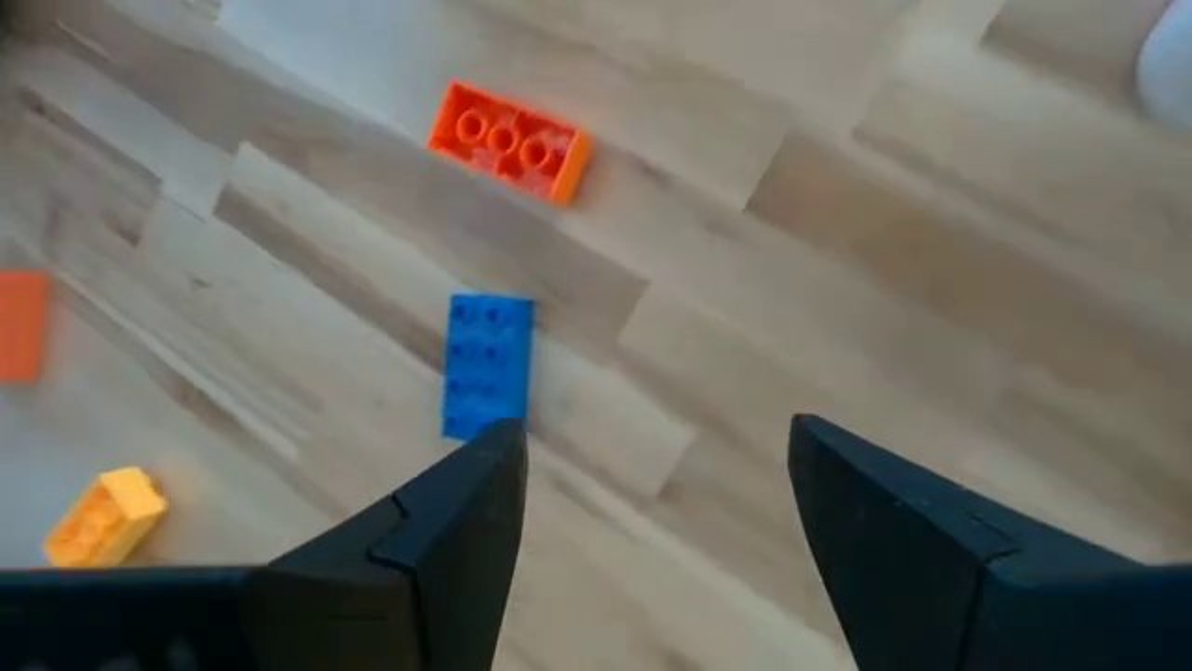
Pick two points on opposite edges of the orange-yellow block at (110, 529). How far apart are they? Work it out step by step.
Actual size ≈ 3.7 cm
Edge pixels: (79, 502), (133, 548)
Apparent size = √((133 - 79)² + (548 - 502)²) = 71 px
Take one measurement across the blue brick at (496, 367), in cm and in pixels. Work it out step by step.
Actual size ≈ 3.6 cm
Edge pixels: (446, 365), (530, 370)
Apparent size = √((530 - 446)² + (370 - 365)²) = 84 px
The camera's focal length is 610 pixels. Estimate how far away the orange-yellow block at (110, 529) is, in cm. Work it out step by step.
Distance from the camera = focal length · actual size / apparent size = 610 · 3.7 / 71 = 31.8 cm
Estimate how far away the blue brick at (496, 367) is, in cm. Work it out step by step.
Distance from the camera = focal length · actual size / apparent size = 610 · 3.6 / 84 = 26.1 cm
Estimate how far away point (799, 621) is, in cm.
24.7
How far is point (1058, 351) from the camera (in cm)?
22.0
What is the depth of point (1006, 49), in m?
0.221
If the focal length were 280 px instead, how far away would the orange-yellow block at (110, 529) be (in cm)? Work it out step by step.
Distance from the camera = focal length · actual size / apparent size = 280 · 3.7 / 71 = 14.6 cm
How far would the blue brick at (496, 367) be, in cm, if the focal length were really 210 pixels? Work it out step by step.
Distance from the camera = focal length · actual size / apparent size = 210 · 3.6 / 84 = 9.0 cm
